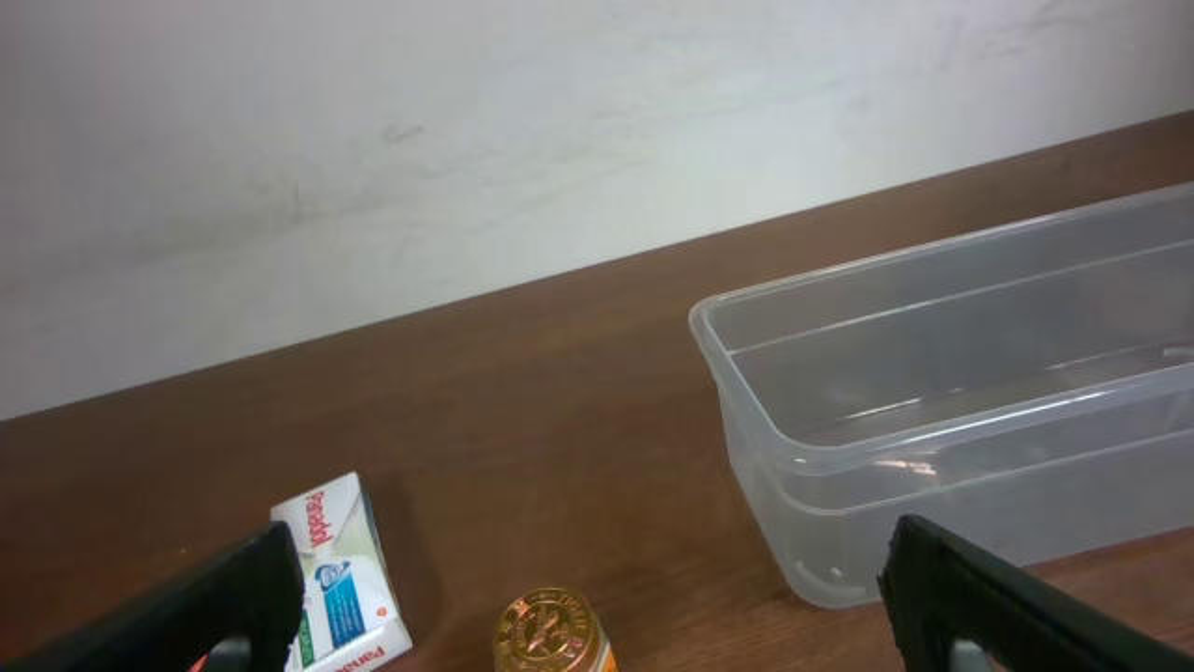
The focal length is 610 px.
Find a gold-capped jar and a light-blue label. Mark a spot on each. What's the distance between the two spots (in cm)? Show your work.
Gold-capped jar: at (549, 637), depth ≈ 21.8 cm
Light-blue label: at (333, 575), depth ≈ 29.2 cm
Difference across the image ≈ 11.2 cm
Depth difference = 29.2 − 21.8 = 7.4 cm
Straight-line distance = √(difference across the image² + depth difference²) = √(11.2² + 7.4²) = 13.4 cm
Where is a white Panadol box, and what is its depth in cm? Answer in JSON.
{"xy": [355, 635], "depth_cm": 26.6}
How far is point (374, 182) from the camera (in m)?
0.563
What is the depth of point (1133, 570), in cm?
24.8
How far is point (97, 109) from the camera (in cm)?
49.7
